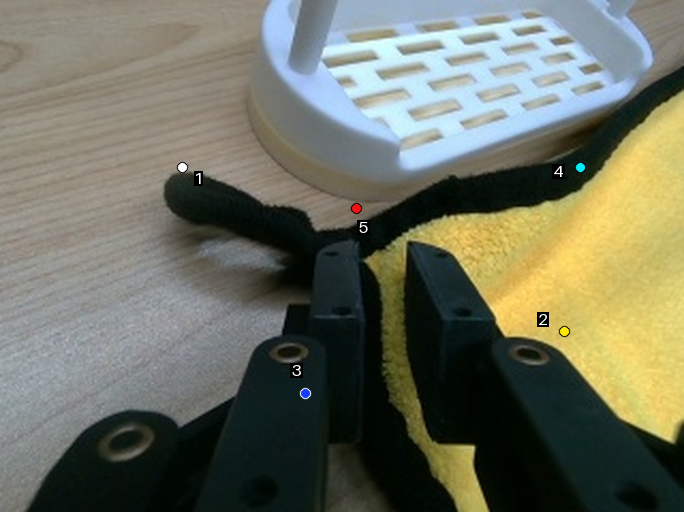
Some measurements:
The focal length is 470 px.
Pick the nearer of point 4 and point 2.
point 2
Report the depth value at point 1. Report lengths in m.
about 0.12 metres
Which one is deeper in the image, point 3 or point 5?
point 5
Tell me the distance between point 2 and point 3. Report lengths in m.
about 0.08 metres
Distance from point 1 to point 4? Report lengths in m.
about 0.12 metres
